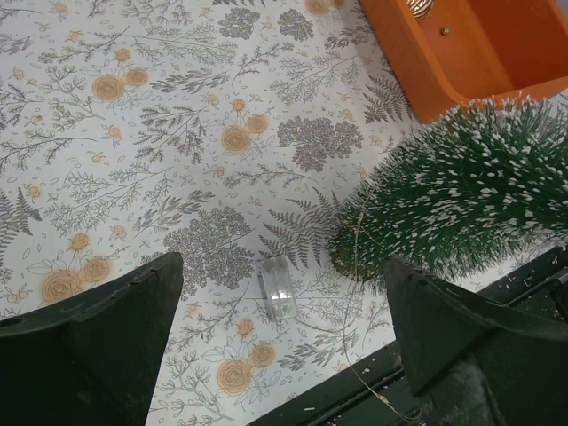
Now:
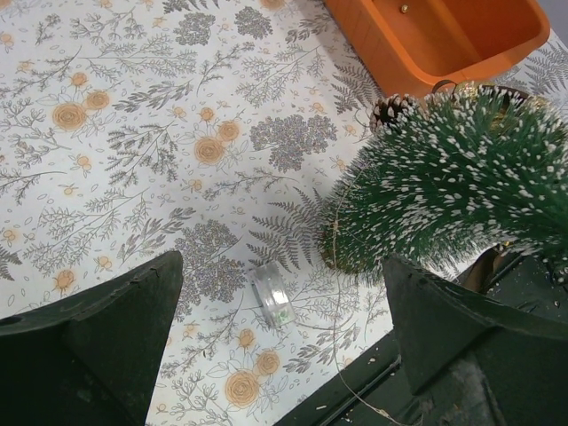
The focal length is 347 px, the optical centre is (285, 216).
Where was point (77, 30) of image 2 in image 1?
[128, 9]
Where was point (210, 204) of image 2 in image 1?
[229, 191]
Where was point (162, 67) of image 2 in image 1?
[203, 54]
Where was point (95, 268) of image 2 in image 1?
[110, 236]
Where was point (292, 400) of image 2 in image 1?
[282, 396]
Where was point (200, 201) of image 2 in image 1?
[220, 186]
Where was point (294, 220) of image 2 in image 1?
[308, 219]
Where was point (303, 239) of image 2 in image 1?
[314, 239]
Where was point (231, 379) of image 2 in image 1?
[224, 365]
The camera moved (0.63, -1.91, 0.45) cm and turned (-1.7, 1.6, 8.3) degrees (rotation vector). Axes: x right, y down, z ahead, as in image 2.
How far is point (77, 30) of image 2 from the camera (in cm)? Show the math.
In image 1: (128, 9)
Lens distortion: small
Corrected for the turn = (128, 9) rotated by (1.7, -1.6, -8.3) degrees = (83, 18)
Disparity in y = 18 - 30 = -12 px
Pixels from centre = 18 - 216 = -198 px
Depth = (focal length * move down - pixels from centre * move ahead) / disparity = (347 * (-1.91) - (-198) * 0.45) / (-12) = (-662.77 - (-89.1)) / (-12) = -573.67 / (-12) = 47.8 cm
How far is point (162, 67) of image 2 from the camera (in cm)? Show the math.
In image 1: (203, 54)
Lens distortion: small
Corrected for the turn = (203, 54) rotated by (1.7, -1.6, -8.3) degrees = (168, 55)
Disparity in y = 55 - 67 = -12 px
Pixels from centre = 55 - 216 = -161 px
Depth = (focal length * move down - pixels from centre * move ahead) / disparity = (347 * (-1.91) - (-161) * 0.45) / (-12) = (-662.77 - (-72.45)) / (-12) = -590.32 / (-12) = 49.2 cm
